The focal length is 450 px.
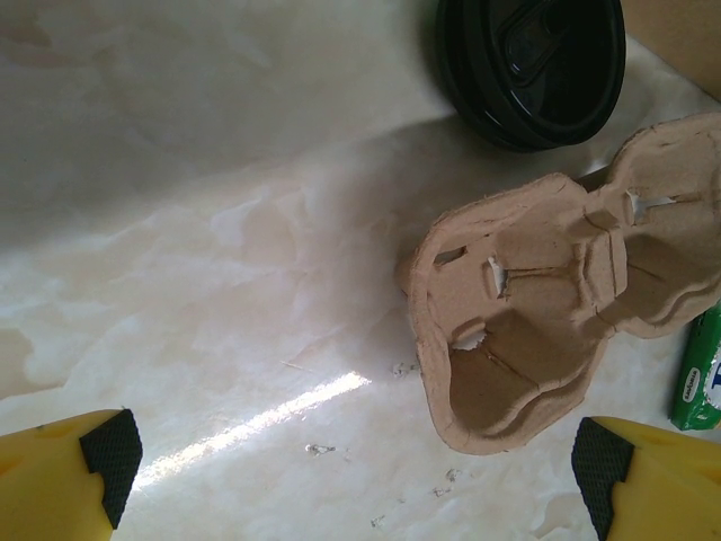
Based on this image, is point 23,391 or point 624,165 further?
point 624,165

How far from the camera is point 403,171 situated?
0.641ft

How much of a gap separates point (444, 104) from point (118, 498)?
0.19m

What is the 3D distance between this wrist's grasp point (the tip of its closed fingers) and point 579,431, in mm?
48

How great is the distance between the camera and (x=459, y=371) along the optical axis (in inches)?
8.43

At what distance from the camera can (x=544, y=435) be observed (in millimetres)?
259

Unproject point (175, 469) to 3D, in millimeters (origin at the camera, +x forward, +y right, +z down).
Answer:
(171, -69, 76)

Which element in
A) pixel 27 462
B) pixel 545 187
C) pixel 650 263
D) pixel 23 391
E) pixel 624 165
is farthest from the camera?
pixel 650 263

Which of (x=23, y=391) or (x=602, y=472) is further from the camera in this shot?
(x=23, y=391)

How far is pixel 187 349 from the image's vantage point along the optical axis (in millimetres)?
167

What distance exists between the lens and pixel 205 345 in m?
0.17

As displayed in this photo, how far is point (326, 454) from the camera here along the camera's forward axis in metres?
0.20

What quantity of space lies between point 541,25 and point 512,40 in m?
0.02

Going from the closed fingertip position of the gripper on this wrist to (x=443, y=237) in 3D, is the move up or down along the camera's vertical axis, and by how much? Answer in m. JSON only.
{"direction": "up", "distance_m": 0.047}

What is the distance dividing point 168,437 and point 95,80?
0.13 metres

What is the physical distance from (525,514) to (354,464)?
0.13 metres

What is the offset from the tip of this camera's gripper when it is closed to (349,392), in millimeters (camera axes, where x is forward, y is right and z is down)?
(106, -2, 19)

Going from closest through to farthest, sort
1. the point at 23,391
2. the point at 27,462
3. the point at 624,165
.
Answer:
the point at 27,462 → the point at 23,391 → the point at 624,165

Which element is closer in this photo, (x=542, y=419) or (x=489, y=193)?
(x=542, y=419)

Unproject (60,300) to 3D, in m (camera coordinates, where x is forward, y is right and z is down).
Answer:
(0.148, -0.098, 0.009)

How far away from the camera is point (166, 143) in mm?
154

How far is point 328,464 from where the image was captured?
0.656 ft

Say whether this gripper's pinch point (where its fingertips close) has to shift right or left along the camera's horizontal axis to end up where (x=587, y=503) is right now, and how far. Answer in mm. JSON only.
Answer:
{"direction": "right", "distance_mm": 48}

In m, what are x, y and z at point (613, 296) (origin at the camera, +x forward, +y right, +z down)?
(0.203, 0.120, 0.010)

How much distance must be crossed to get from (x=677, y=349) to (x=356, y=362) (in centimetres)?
24.7

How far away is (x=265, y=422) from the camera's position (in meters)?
0.18

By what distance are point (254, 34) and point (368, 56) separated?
47 mm
